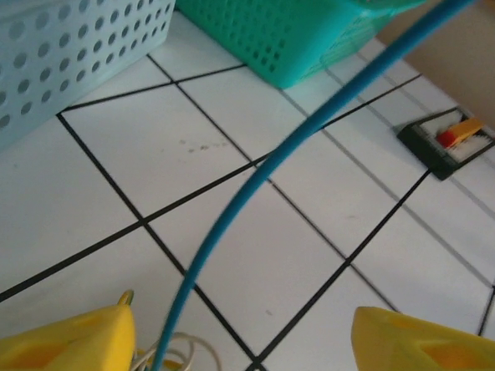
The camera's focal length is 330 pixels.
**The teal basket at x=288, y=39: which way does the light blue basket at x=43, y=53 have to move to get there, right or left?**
Right

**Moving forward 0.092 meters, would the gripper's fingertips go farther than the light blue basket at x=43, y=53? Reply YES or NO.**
NO

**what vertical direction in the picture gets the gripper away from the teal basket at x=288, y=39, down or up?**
Down

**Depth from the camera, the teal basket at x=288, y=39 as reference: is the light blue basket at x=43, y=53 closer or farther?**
Closer

